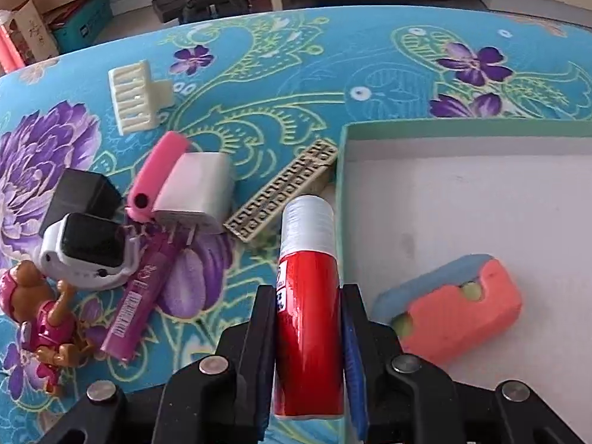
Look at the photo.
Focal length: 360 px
> In this photo, which edge of the red bottle at (306,288) faces toward the white charger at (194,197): right or left?
(A) right
(B) left
(B)
> If someone denied that the white charger is farther from the camera than the red bottle at (306,288), would they be right or wrong?
(A) wrong
(B) right
(A)
> In the camera image, which way should you move to go from the red bottle at (306,288) toward the white charger, left or right?
(A) left
(B) right
(A)
> Were the photo printed and hung upside down on a wall, which of the red bottle at (306,288) or the white charger would be seen nearer the ceiling?
(A) the white charger
(B) the red bottle
(B)
> If the image were displayed upside down on a monitor, which of the red bottle at (306,288) or the white charger would a viewer see further down the screen?
(A) the white charger
(B) the red bottle
(A)
> Is it correct to say that the white charger sits nearer to the camera than the red bottle at (306,288)?
(A) no
(B) yes
(A)
